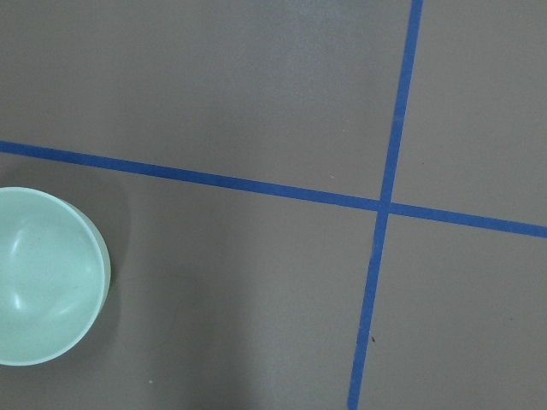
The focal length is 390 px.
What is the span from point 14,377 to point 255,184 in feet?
0.936

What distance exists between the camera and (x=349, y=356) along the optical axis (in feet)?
1.186

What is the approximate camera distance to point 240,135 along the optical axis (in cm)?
35.6

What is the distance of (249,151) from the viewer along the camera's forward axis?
14.05 inches

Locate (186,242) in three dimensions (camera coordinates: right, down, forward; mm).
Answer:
(-79, 35, 359)

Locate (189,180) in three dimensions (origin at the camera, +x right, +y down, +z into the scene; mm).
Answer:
(-76, -21, 357)

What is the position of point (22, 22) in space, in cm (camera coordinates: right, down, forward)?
(-22.6, -16.3, 35.3)

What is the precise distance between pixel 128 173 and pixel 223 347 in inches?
7.10

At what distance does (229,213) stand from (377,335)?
0.576 ft

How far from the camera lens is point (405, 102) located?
0.356 meters

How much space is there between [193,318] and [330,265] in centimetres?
13.4

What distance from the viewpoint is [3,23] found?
13.88 inches

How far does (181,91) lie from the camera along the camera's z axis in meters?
0.355

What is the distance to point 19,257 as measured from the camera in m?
0.347

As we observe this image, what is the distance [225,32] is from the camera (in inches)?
13.94

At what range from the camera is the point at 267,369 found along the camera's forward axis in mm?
362

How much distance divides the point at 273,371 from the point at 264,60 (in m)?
0.283

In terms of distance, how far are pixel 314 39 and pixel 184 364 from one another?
31.8 centimetres
